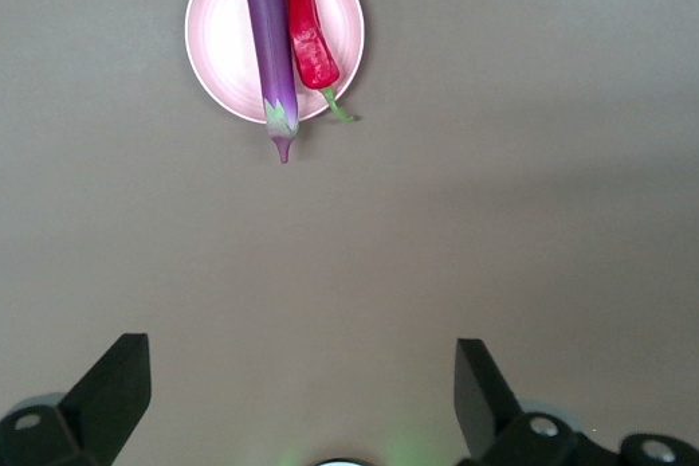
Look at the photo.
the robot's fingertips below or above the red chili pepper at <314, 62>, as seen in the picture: Below.
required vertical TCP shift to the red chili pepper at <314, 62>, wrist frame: Up by 143mm.
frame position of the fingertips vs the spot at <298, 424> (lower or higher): Higher.
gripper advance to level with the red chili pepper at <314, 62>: 398mm.
